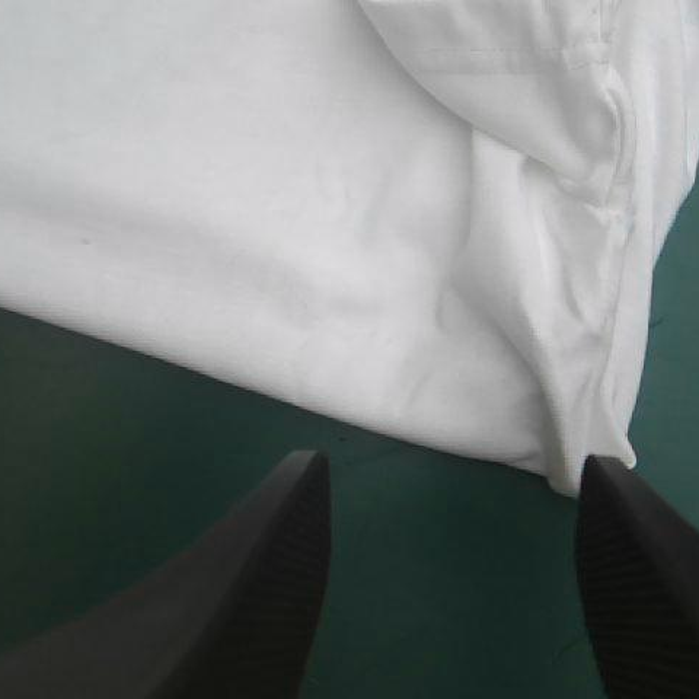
if the hand moves 0.06 meters straight ahead, does it still fall short of the T-shirt at (x=201, y=219)
Options: No | Yes
Yes
Hey, is the hand aimed at the T-shirt at (x=201, y=219) to within about 0.037 meters?
Options: No | Yes
No
